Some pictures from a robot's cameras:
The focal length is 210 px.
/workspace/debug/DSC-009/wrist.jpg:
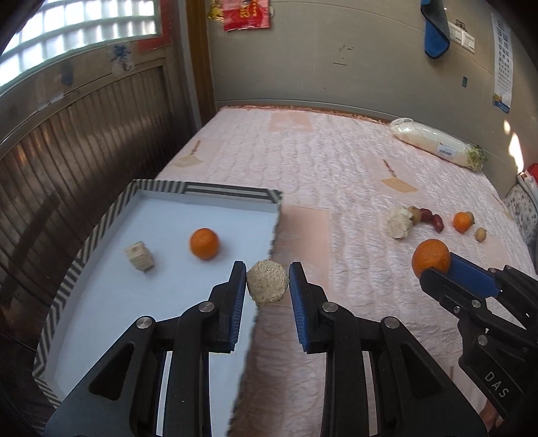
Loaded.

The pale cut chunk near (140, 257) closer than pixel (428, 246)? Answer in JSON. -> {"value": false}
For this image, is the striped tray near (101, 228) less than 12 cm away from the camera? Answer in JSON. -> {"value": false}
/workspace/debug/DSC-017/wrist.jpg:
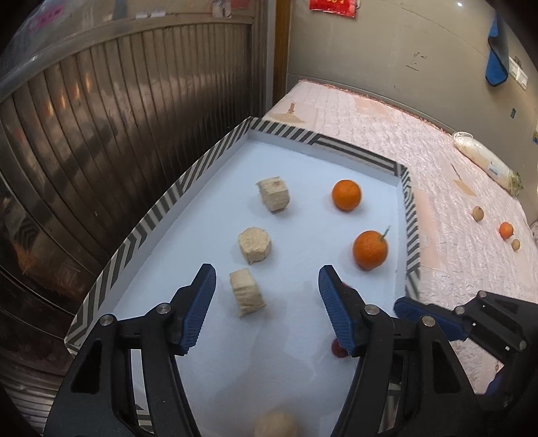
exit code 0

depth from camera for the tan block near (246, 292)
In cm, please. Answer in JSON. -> {"value_cm": 12.6}
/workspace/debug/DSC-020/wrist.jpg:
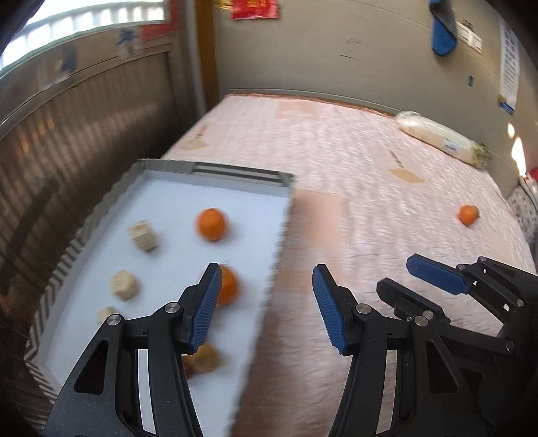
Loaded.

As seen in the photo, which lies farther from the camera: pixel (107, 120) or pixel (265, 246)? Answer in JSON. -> {"value": "pixel (107, 120)"}
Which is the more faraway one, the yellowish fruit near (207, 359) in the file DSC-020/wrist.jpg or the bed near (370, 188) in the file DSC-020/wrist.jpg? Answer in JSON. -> {"value": "bed"}
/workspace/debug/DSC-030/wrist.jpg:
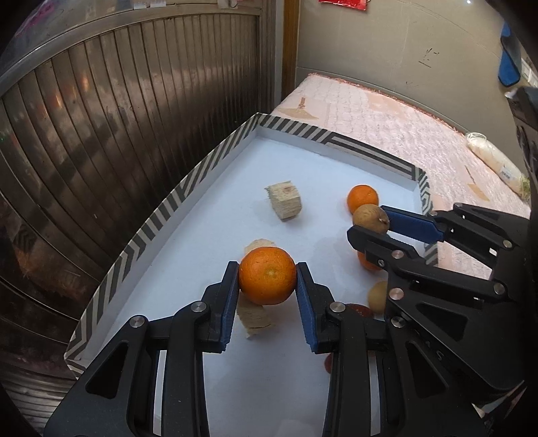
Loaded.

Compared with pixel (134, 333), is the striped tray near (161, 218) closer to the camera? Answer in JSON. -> {"value": false}
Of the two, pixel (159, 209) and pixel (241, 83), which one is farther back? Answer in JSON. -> {"value": "pixel (241, 83)"}
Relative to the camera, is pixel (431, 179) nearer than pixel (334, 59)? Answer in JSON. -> {"value": true}
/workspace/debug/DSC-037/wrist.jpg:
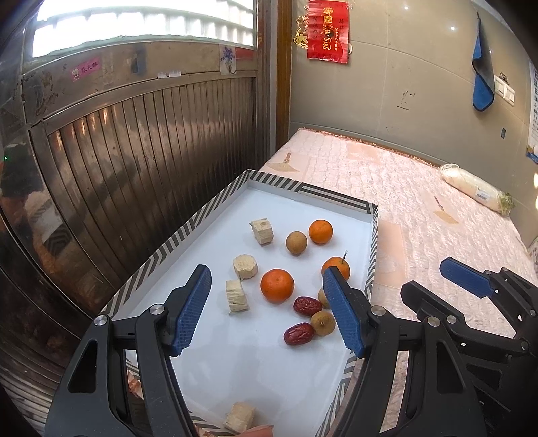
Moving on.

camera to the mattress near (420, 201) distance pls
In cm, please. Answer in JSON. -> {"value_cm": 36.3}
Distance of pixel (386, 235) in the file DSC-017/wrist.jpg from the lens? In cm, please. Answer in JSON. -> {"value_cm": 19.0}
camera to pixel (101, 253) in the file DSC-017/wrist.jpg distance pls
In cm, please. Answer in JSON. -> {"value_cm": 23.2}
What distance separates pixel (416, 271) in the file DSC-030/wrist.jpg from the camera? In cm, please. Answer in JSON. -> {"value_cm": 7.8}
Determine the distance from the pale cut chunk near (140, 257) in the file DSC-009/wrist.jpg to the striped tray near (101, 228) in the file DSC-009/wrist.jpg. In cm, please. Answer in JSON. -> {"value_cm": 9.0}
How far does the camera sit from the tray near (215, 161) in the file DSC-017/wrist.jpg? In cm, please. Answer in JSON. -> {"value_cm": 22.1}
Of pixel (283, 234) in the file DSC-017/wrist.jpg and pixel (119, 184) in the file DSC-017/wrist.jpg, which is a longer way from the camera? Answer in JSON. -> {"value": "pixel (119, 184) in the file DSC-017/wrist.jpg"}
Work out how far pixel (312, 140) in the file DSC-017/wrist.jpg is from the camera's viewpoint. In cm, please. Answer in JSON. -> {"value_cm": 24.8}
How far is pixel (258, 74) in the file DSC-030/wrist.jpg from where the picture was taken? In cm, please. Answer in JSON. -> {"value_cm": 49.7}
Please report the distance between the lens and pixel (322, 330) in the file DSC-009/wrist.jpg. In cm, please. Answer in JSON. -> {"value_cm": 7.0}
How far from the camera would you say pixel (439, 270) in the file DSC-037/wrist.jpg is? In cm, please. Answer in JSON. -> {"value_cm": 22.4}
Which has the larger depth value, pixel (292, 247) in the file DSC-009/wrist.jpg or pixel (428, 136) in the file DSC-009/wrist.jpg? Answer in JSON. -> {"value": "pixel (428, 136) in the file DSC-009/wrist.jpg"}
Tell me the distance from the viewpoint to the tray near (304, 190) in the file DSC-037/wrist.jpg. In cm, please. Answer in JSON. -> {"value_cm": 32.3}
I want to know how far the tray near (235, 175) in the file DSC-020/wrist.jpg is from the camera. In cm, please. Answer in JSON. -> {"value_cm": 24.1}
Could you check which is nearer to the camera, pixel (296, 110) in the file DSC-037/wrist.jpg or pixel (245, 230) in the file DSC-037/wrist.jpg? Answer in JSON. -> {"value": "pixel (245, 230) in the file DSC-037/wrist.jpg"}
